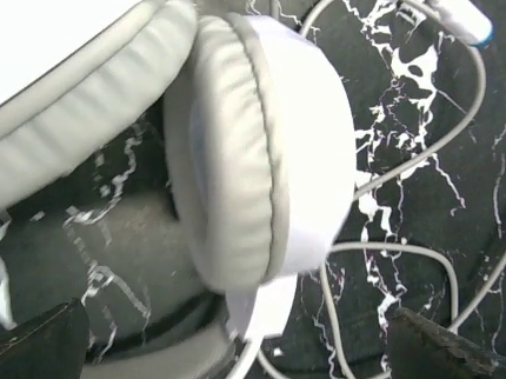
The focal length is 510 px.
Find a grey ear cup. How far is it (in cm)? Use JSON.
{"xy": [224, 152], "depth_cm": 15.7}
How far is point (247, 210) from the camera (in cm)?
16.1
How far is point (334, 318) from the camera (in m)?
0.28
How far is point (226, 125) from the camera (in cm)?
15.6
